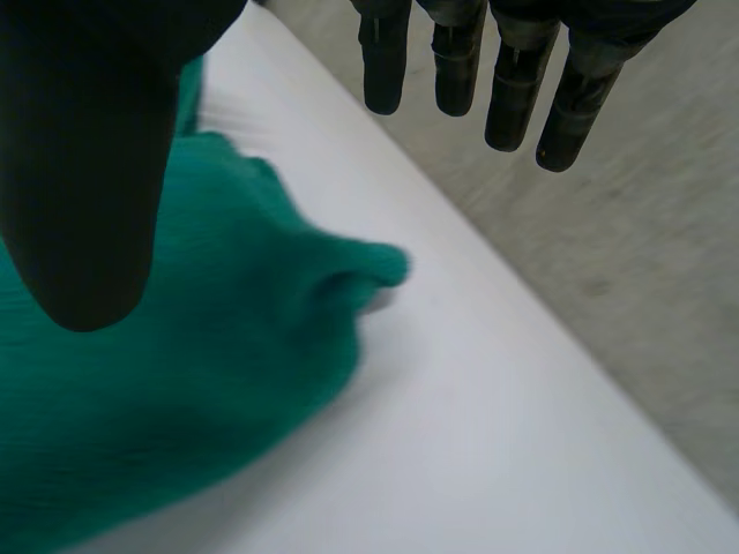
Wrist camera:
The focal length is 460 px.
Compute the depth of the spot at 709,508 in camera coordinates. 20.4 in.
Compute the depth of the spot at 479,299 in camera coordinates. 20.6 in.
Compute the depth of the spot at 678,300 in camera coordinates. 21.9 in.
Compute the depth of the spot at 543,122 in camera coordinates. 24.2 in.
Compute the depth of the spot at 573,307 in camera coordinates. 24.7 in.
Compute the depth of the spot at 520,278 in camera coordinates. 26.0 in.
